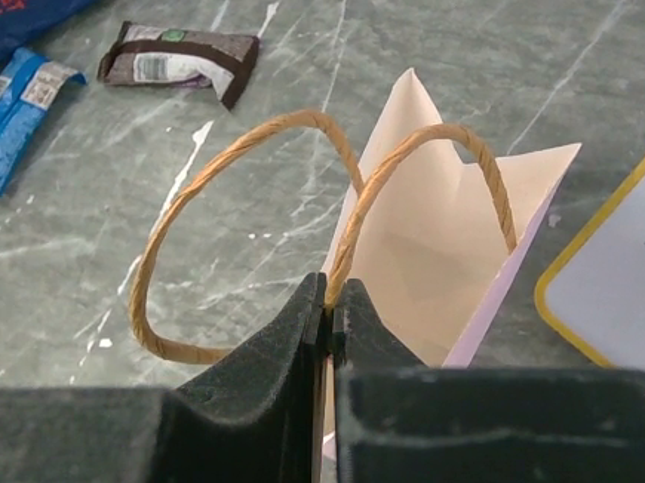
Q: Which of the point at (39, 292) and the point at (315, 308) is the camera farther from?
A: point at (39, 292)
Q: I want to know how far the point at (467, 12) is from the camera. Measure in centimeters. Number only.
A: 44.4
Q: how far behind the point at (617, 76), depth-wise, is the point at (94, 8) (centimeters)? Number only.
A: 7.8
